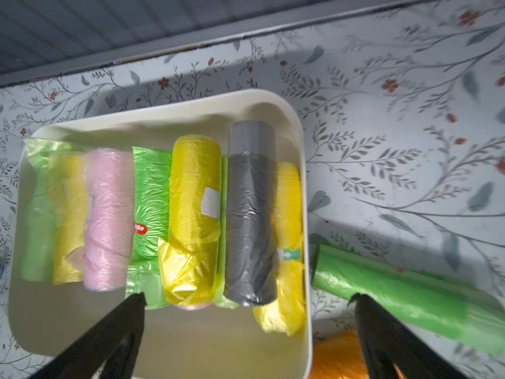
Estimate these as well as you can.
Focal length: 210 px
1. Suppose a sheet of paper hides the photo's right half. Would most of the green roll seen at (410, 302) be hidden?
Yes
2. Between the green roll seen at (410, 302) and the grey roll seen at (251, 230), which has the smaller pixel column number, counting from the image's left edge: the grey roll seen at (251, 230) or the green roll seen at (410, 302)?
The grey roll
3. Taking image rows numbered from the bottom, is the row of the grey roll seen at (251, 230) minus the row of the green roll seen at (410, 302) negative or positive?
Positive
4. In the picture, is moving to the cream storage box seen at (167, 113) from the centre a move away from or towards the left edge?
Towards
